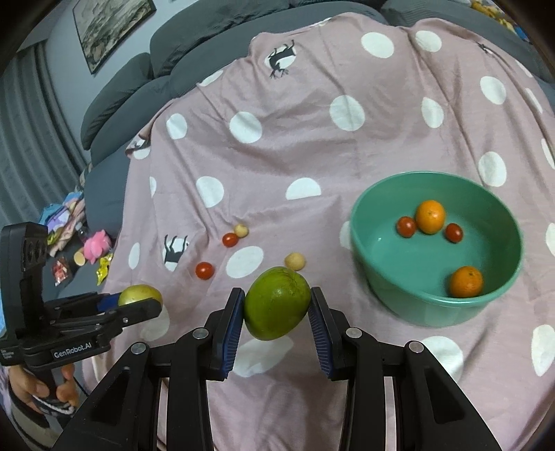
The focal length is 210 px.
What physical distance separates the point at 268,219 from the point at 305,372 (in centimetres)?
28.7

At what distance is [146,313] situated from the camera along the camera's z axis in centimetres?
15.1

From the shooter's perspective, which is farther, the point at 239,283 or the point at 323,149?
the point at 323,149

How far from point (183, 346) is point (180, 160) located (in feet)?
1.540

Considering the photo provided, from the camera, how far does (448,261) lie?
20.5cm

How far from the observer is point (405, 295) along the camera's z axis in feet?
0.456

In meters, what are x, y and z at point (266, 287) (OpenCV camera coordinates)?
(-0.005, 0.026, 0.103)

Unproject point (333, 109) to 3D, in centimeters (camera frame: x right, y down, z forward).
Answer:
(10.7, -23.5, 33.8)

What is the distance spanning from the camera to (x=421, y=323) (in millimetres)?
153

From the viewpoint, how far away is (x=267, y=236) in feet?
1.257

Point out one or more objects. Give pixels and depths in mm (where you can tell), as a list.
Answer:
- teal bowl [368, 243]
- grey sofa [139, 80]: 557 mm
- darker green fruit [276, 304]: 99 mm

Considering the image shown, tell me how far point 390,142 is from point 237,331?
42.6 centimetres

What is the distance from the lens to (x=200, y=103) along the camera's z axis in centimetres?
39.0

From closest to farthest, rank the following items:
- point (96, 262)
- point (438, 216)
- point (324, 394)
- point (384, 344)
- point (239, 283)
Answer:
point (384, 344)
point (324, 394)
point (438, 216)
point (239, 283)
point (96, 262)

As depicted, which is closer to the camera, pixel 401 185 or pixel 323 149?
pixel 401 185

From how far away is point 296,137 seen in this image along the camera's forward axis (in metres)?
0.377

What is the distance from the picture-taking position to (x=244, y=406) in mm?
159

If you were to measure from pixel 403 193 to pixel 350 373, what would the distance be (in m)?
0.270
